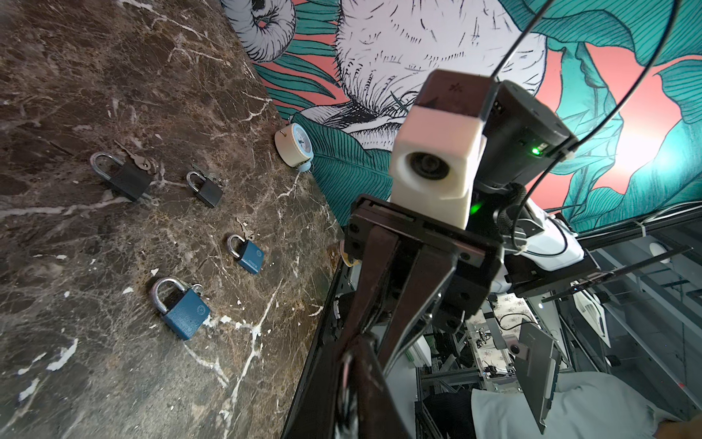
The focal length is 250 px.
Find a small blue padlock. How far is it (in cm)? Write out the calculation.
Position in the image: (249, 259)
Edges: (228, 237), (260, 266)
Size in pixels = sqrt((260 - 228)^2 + (266 - 237)^2) = 43 px
Physical size: about 6.2 cm
Depth = focal length * physical size / size in pixels = 250 * 6.2 / 43 = 36.0 cm
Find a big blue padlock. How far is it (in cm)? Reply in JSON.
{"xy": [186, 316], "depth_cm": 26.0}
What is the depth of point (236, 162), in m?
0.43
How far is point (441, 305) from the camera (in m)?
0.17
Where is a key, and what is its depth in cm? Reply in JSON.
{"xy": [142, 162], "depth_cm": 28.6}
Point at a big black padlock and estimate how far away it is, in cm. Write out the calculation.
Position in the image: (130, 182)
Edges: (110, 186), (126, 162)
Size in pixels = sqrt((126 - 110)^2 + (186 - 162)^2) = 29 px
Physical size: about 2.9 cm
Depth = focal length * physical size / size in pixels = 250 * 2.9 / 29 = 25.0 cm
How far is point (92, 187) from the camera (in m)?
0.24
